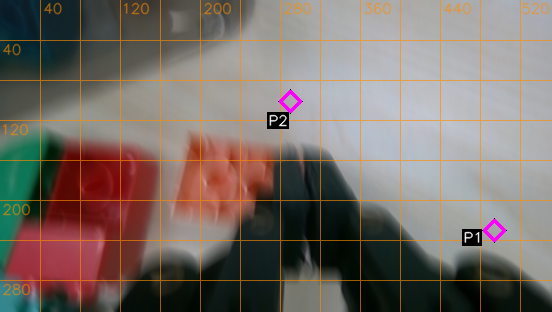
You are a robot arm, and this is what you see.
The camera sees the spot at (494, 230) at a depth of 128 millimeters.
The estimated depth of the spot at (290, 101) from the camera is 143 millimeters.
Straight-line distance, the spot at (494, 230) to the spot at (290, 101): 111 millimeters.
